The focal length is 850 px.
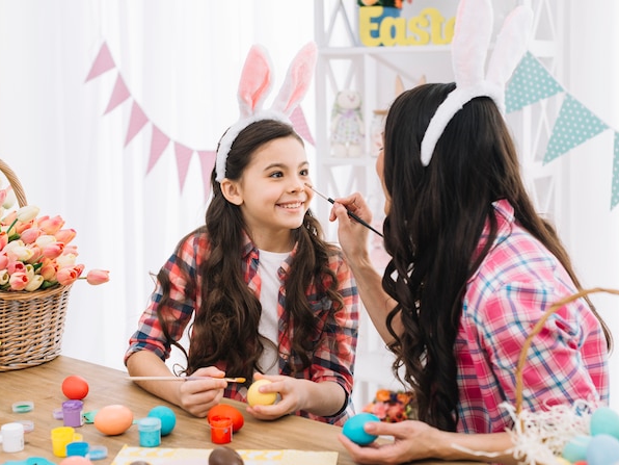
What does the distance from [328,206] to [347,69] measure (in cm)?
57

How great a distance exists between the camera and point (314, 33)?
2904 mm

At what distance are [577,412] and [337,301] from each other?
75 centimetres

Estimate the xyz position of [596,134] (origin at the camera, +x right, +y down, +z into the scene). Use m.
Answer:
(0.82, -0.28, 2.45)

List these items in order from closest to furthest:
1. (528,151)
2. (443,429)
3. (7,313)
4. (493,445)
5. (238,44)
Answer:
(493,445)
(443,429)
(7,313)
(528,151)
(238,44)

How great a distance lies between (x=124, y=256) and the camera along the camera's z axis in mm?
3496

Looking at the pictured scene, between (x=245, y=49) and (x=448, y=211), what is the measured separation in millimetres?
1992

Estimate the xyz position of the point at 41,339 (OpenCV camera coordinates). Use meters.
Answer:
(-0.56, 0.22, 1.76)

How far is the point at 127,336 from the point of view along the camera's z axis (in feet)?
11.7

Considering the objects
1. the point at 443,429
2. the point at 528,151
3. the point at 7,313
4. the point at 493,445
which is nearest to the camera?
the point at 493,445

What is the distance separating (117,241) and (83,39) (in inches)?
32.2

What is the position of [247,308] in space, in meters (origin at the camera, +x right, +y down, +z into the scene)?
(-0.13, 0.16, 1.86)

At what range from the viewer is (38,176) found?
3.39 metres

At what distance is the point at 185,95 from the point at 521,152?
4.51 ft

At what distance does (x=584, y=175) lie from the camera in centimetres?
273

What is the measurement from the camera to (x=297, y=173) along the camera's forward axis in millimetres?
1899

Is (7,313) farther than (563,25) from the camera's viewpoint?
No

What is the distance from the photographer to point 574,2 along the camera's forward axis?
2.67m

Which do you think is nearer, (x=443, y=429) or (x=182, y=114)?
(x=443, y=429)

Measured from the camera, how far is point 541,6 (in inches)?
105

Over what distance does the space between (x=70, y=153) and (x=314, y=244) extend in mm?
1809

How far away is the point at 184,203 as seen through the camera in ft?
11.2

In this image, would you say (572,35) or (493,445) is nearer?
(493,445)
